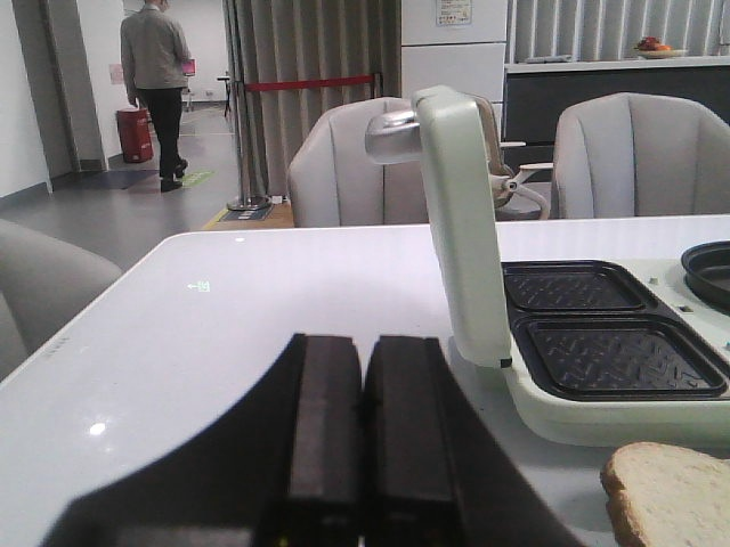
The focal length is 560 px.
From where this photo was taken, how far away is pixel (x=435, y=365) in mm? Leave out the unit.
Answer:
102
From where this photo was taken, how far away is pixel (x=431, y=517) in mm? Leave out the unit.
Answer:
71
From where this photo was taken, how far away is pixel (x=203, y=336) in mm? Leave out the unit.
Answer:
587
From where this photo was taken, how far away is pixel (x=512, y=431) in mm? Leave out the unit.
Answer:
418
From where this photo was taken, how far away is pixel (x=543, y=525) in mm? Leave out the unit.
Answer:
68
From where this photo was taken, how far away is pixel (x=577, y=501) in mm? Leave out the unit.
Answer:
352
